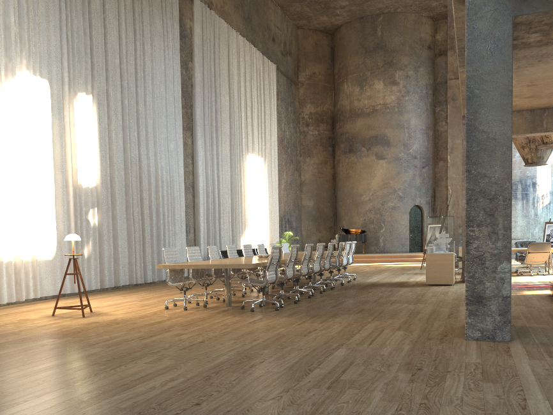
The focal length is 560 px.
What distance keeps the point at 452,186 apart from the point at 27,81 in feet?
46.7

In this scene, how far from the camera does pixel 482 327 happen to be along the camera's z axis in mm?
5813

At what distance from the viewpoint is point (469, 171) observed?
234 inches

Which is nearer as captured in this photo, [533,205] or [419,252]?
[533,205]

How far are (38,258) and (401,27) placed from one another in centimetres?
2184

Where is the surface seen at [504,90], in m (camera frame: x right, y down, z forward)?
(2.29, -1.16, 5.89)

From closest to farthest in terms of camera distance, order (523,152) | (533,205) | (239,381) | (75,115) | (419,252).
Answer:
(239,381) < (75,115) < (523,152) < (533,205) < (419,252)

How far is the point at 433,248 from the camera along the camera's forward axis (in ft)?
74.6

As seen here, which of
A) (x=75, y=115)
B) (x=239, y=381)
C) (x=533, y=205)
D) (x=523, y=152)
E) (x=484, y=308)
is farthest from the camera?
(x=533, y=205)

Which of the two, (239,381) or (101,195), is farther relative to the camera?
(101,195)

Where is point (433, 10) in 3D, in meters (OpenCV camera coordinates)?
(7.30, -9.05, 27.62)

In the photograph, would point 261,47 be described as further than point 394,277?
Yes

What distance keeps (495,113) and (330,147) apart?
24.0 m

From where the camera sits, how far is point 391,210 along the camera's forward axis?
1070 inches

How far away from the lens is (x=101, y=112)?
13287 mm

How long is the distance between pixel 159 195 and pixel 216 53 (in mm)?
6391

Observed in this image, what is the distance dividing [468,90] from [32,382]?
500 centimetres

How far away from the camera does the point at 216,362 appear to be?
5009 mm

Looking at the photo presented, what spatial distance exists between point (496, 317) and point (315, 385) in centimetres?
260

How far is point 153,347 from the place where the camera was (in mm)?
5829

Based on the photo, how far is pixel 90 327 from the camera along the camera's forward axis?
7.36 meters

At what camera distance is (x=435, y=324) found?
694 centimetres

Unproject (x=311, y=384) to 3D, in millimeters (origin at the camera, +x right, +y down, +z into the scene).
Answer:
(273, 1346, 4171)
